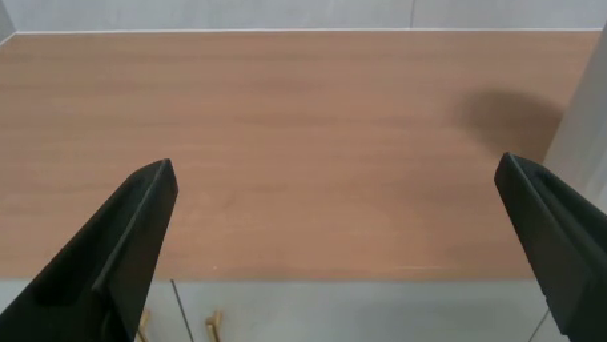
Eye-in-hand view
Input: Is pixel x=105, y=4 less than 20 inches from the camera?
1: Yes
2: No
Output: 2
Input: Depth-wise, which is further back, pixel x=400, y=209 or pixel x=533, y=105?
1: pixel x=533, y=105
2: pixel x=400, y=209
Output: 1
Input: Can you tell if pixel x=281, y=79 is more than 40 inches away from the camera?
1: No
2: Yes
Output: 1
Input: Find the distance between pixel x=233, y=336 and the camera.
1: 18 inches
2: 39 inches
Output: 1
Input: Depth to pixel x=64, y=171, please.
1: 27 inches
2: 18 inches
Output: 2
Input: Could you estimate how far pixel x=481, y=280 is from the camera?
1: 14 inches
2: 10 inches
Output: 1
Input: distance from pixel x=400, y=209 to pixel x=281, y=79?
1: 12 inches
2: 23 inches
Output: 1
